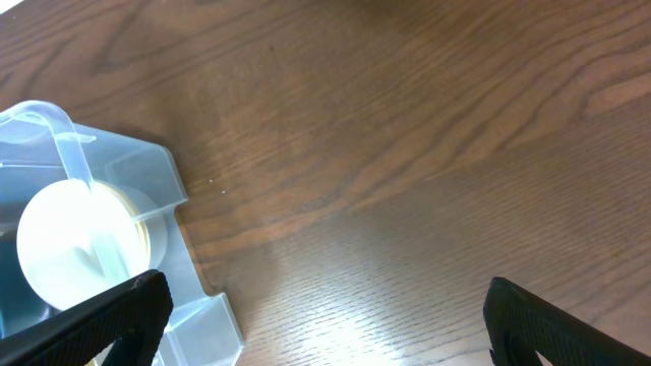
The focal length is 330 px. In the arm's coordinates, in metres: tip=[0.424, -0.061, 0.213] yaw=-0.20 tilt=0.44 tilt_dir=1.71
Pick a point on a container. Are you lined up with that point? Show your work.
Container: pixel (42, 164)
Going straight down, the gripper lands at: (359, 214)
Offset right in the image ≈ -0.346 m
Offset up in the image ≈ 0.047 m
Image right, in the arm's axes = (cos(yaw), sin(yaw)) = (cos(-0.20), sin(-0.20)) = (0.980, -0.199)
Image up, in the arm's axes = (-sin(yaw), cos(yaw)) = (0.199, 0.980)
Move = offset right * image right + offset up * image up = -0.346 * (0.980, -0.199) + 0.047 * (0.199, 0.980) = (-0.330, 0.115) m
New position = tip + move = (0.424, -0.061) + (-0.330, 0.115) = (0.094, 0.054) m
Distance to move = sqrt((-0.330)^2 + 0.115^2) = 0.349 m
Lined up (within 0.02 m)? 0.349 >= 0.02, so no
